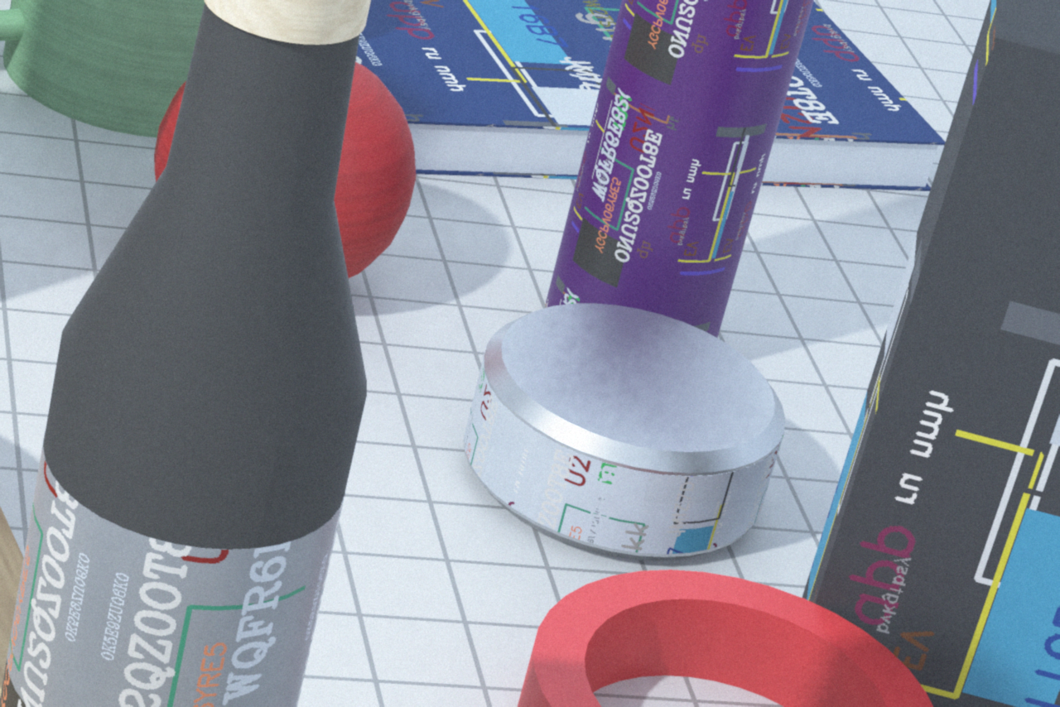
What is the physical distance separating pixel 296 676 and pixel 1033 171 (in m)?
0.222

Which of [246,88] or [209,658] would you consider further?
[209,658]

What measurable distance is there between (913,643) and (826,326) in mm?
205

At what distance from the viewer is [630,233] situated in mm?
902

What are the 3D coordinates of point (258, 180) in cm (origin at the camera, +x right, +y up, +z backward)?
(-4.9, 3.1, -56.6)

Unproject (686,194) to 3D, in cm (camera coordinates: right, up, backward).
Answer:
(4.5, 4.6, -89.3)

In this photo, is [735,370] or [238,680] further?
[735,370]

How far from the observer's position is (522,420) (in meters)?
0.826

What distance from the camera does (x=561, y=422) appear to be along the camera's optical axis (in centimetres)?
82.2

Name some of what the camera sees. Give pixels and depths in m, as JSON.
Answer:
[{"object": "can", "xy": [623, 431], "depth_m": 0.823}]

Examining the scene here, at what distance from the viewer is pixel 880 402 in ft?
2.500

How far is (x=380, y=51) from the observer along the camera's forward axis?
40.93 inches

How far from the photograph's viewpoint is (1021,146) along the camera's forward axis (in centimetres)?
72.6

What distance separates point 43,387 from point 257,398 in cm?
28.2

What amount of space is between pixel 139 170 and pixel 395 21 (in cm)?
13.4

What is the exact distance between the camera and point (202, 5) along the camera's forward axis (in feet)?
3.188

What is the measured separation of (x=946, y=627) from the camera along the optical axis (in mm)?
789

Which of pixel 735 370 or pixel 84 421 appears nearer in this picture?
pixel 84 421
